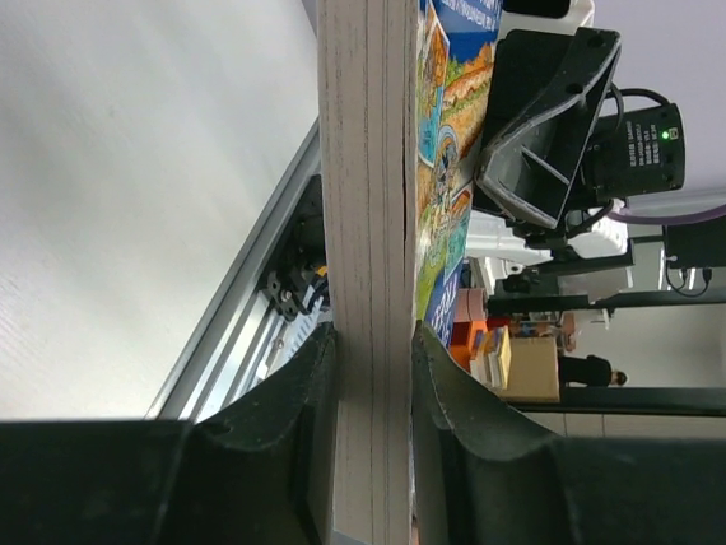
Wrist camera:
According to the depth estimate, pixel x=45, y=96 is 32.2 centimetres from the camera.
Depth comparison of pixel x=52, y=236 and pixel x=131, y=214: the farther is pixel x=131, y=214.
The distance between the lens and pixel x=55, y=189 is 32.4 centimetres.
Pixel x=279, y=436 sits 6.7 centimetres from the camera.
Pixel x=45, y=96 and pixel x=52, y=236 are 9.1 centimetres apart.
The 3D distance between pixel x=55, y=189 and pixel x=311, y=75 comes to 43.1 centimetres.
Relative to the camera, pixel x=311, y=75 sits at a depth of 67.5 centimetres.
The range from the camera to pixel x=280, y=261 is 55.1 centimetres.
